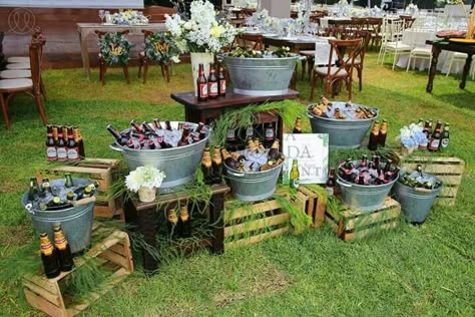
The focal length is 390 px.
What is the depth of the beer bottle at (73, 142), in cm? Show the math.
Edge pixels: (72, 127), (74, 161)
Physical size ≈ 20.3 cm
Size in the image = √((74 - 72)² + (161 - 127)²) = 34 px
Depth = focal length × physical size / size in the image = 390 × 20.3 / 34 = 232.9 cm
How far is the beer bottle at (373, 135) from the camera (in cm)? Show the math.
Edge pixels: (376, 120), (372, 150)
Physical size ≈ 20.6 cm
Size in the image = √((376 - 372)² + (150 - 120)²) = 30 px
Depth = focal length × physical size / size in the image = 390 × 20.6 / 30 = 267.8 cm
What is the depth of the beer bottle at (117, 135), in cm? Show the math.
Edge pixels: (106, 127), (127, 144)
Physical size ≈ 13.5 cm
Size in the image = √((127 - 106)² + (144 - 127)²) = 27 px
Depth = focal length × physical size / size in the image = 390 × 13.5 / 27 = 195.0 cm
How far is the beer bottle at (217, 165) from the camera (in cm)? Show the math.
Edge pixels: (216, 147), (218, 183)
Physical size ≈ 18.7 cm
Size in the image = √((218 - 216)² + (183 - 147)²) = 36 px
Depth = focal length × physical size / size in the image = 390 × 18.7 / 36 = 202.6 cm
